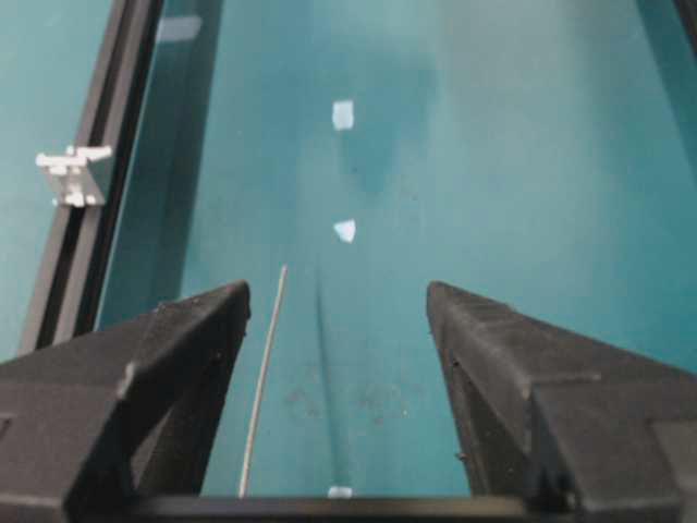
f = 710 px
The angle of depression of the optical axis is 59°.
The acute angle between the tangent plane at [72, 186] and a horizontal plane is 86°.
